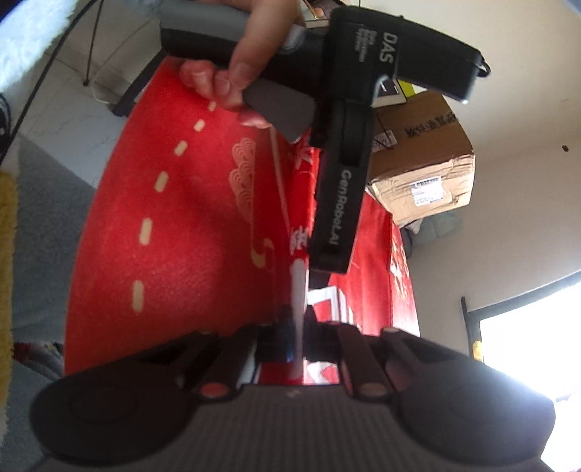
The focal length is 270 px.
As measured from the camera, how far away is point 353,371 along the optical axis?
63 mm

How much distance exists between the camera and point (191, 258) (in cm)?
11.9

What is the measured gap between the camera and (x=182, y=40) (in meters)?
0.11

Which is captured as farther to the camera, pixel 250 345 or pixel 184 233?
pixel 184 233

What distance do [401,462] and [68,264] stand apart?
0.30 metres

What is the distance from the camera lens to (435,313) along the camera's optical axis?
1.33 m

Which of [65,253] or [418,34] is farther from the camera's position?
[65,253]

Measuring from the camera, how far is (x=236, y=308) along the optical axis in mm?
134

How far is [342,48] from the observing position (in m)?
0.10

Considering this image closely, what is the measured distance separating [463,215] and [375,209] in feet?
4.48

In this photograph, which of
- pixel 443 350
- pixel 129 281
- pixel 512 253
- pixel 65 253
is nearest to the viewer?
pixel 443 350

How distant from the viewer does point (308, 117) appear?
157mm

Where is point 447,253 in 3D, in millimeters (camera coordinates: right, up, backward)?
(897, -27, -1389)

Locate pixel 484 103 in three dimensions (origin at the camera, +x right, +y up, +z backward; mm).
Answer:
(966, 736, -951)

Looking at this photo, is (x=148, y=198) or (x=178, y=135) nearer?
(x=148, y=198)

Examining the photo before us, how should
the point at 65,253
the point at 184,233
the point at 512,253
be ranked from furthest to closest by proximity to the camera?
the point at 512,253, the point at 65,253, the point at 184,233

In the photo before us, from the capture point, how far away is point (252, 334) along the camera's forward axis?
8.9 centimetres

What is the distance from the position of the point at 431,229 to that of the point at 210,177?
1477 millimetres

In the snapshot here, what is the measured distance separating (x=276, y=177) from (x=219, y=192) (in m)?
0.07

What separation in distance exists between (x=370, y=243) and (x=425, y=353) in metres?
0.27

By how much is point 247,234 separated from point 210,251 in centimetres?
3.4

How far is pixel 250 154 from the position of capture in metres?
0.19

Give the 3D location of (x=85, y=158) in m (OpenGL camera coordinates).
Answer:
(-0.699, 0.305, -0.664)
